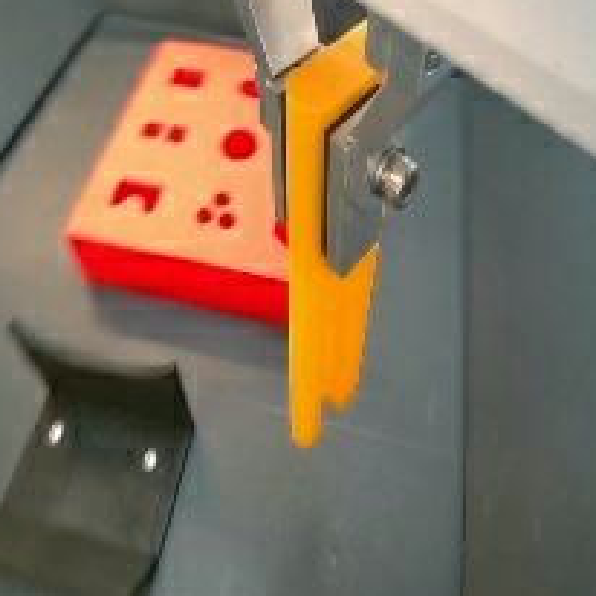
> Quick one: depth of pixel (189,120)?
44.7 cm
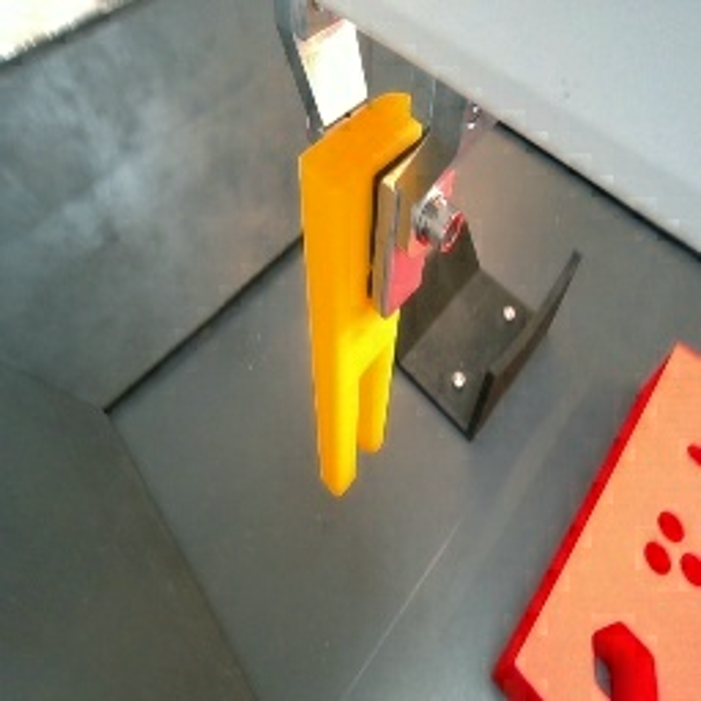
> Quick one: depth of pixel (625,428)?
32.5 cm
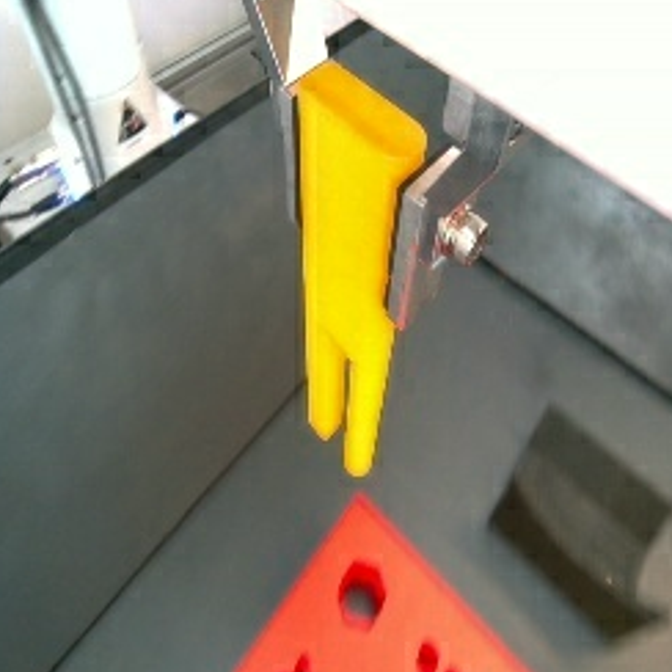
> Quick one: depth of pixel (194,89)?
88.1 cm
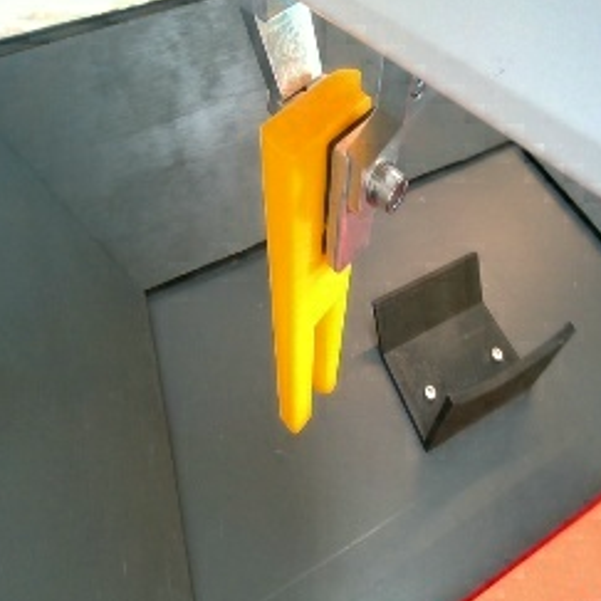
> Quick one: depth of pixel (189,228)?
41.5 cm
